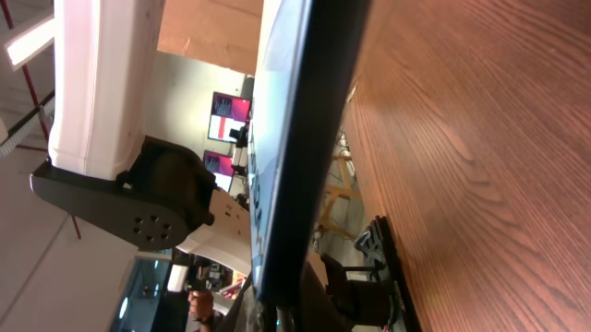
Query: Point (376, 290) is how far from the camera? I need it in millimetres. Roughly is fine.
Result: 440 millimetres
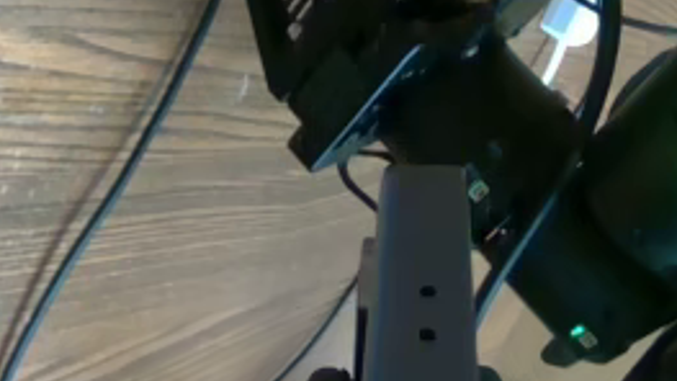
Query: Point (323, 292) is how far from the camera? I need it in millimetres. Roughly is fine.
Result: 584 millimetres
